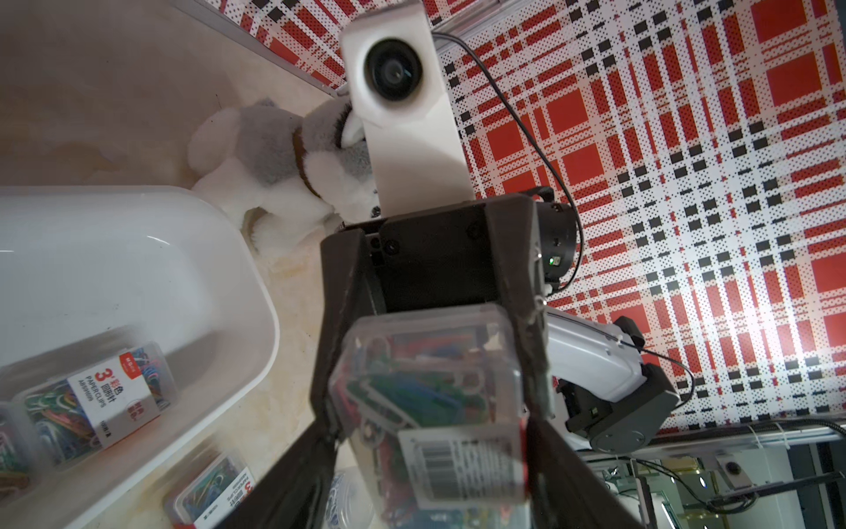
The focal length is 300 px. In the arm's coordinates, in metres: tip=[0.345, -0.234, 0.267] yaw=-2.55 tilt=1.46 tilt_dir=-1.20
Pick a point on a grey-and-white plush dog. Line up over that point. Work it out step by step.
Grey-and-white plush dog: pixel (275, 160)
Where the gripper would land: (91, 504)
Error right in the picture ~ -0.049 m (measured parallel to the ground, though from here the point appears right of the landing spot)
Error up in the picture ~ 0.248 m
Picture right, in the arm's axes = (cos(yaw), sin(yaw)) = (cos(-2.55), sin(-2.55)) = (-0.830, -0.558)
Picture up, in the arm's axes = (-sin(yaw), cos(yaw)) = (0.558, -0.830)
Move = error right * picture right + error up * picture up = -0.049 * (-0.830, -0.558) + 0.248 * (0.558, -0.830) = (0.179, -0.178) m
Goal = tip + move = (0.345, -0.234) + (0.179, -0.178) = (0.524, -0.412) m
Length of the move = sqrt(0.179**2 + (-0.178)**2) = 0.252 m
Lined up to begin with (within 0.02 m)? 0.252 >= 0.02, so no
